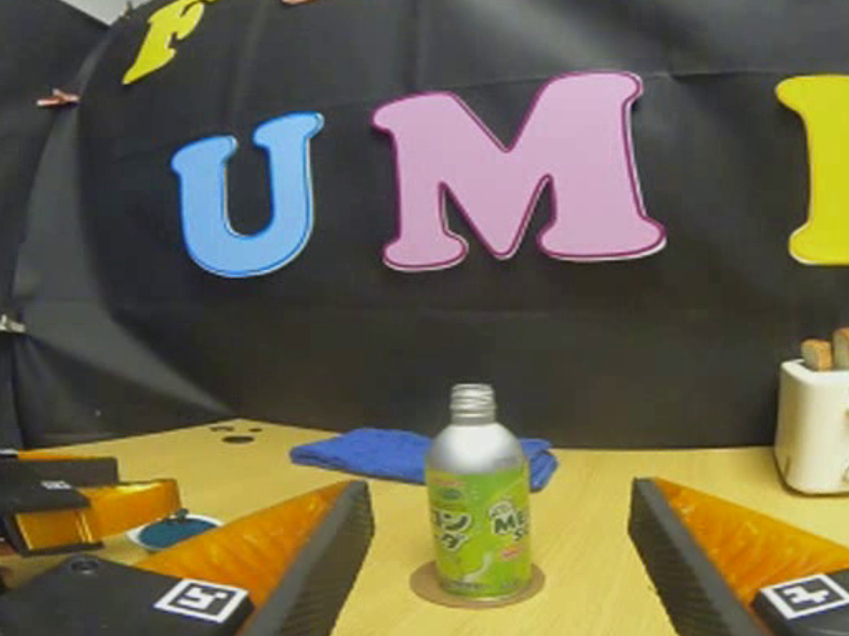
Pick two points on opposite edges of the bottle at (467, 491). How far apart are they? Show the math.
Actual size ~ 7.1 cm
Edge pixels: (428, 495), (530, 487)
Size in the image = sqrt((530 - 428)**2 + (495 - 487)**2) = 102 px
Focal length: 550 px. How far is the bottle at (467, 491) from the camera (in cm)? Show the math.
Depth = focal length * actual size / size in the image = 550 * 7.1 / 102 = 38.3 cm
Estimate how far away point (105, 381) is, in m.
1.025
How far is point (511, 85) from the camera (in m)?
0.763
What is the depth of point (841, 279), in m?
0.633
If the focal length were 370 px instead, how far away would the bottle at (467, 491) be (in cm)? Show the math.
Depth = focal length * actual size / size in the image = 370 * 7.1 / 102 = 25.8 cm
